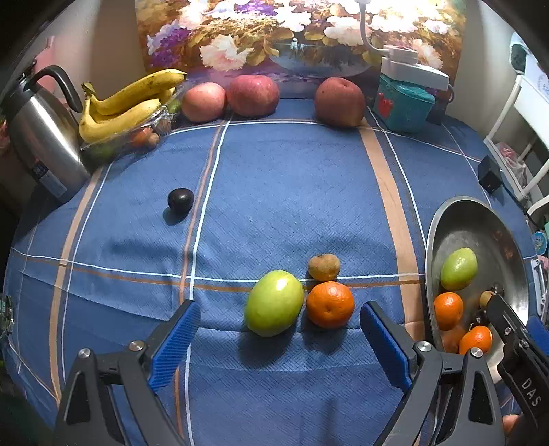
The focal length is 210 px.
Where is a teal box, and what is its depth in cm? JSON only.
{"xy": [403, 103], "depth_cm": 22.2}
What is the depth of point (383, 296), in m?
0.168
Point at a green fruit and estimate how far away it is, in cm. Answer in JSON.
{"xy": [275, 303], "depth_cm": 13.7}
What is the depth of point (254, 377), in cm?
14.3
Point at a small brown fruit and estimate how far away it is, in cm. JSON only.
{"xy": [324, 267], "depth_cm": 16.2}
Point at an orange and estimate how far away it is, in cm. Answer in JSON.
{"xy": [329, 304], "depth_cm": 14.1}
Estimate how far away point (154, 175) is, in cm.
23.5
